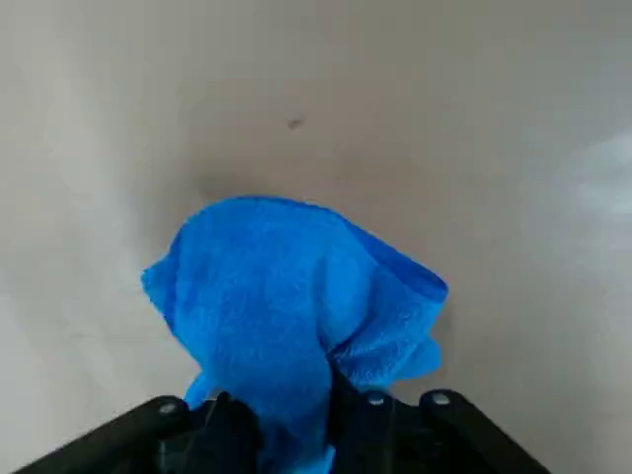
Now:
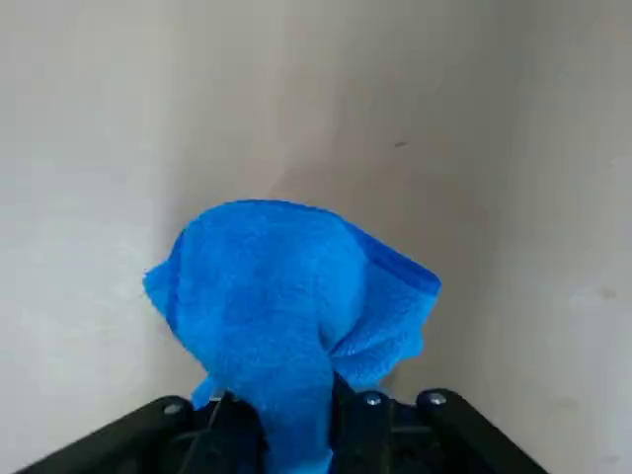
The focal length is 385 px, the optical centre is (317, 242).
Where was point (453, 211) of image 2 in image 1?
[382, 209]
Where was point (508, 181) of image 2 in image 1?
[461, 135]
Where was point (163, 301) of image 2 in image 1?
moved
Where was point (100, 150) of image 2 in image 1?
out of view
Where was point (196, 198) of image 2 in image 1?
[15, 298]
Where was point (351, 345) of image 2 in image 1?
moved
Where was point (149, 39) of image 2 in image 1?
out of view
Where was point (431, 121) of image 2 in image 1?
[297, 85]
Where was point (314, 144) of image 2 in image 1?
[133, 180]
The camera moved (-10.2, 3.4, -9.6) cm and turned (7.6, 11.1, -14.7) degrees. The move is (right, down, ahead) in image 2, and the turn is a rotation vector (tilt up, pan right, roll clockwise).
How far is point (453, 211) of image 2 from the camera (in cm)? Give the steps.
Same point in image 1: (382, 209)
Lens distortion: small
With the camera's turn undone = (382, 209) rotated by (-7.6, -11.1, 14.7) degrees = (307, 268)
Shift in x = 307 - 453 = -146 px
Pixels from centre = 307 - 317 = -10 px
Depth = (focal length · move right - pixels from centre · move ahead) / shift = (385 · (-10.2) - (-10) · (-9.6)) / (-146) = (-3927 - 96) / (-146) = -4023 / (-146) = 27.6 cm
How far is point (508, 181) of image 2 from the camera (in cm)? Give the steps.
Same point in image 1: (461, 135)
Lens distortion: small
With the camera's turn undone = (461, 135) rotated by (-7.6, -11.1, 14.7) degrees = (393, 220)
Shift in x = 393 - 508 = -115 px
Pixels from centre = 393 - 317 = 76 px
Depth = (focal length · move right - pixels from centre · move ahead) / shift = (385 · (-10.2) - 76 · (-9.6)) / (-115) = (-3927 - (-729.6)) / (-115) = -3197.4 / (-115) = 27.8 cm
